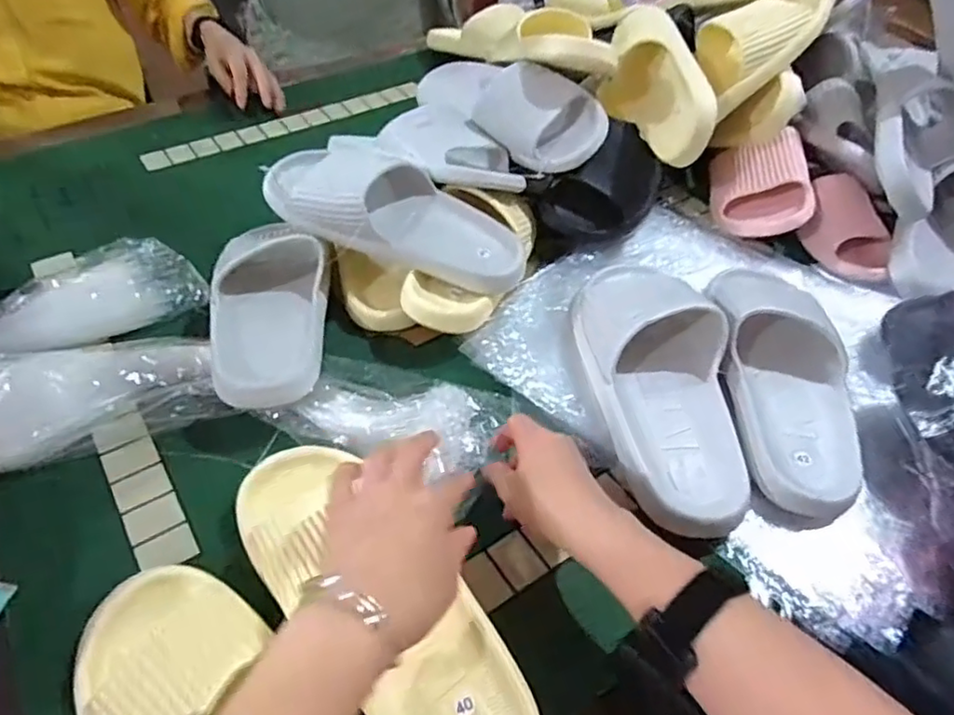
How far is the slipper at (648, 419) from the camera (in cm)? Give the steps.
Edges: (643, 267), (679, 536)
True size parallel to the image plane ≈ 23.0 cm
Apparent size = √((679 - 643)² + (536 - 267)²) = 271 px
Focal length ≈ 630 px
Distance = focal length × true size / apparent size = 630 × 23.0 / 271 = 53.5 cm
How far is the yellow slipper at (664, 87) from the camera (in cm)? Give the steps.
Edges: (617, 24), (696, 159)
True size parallel to the image plane ≈ 16.8 cm
Apparent size = √((696 - 617)² + (159 - 24)²) = 156 px
Distance = focal length × true size / apparent size = 630 × 16.8 / 156 = 67.8 cm
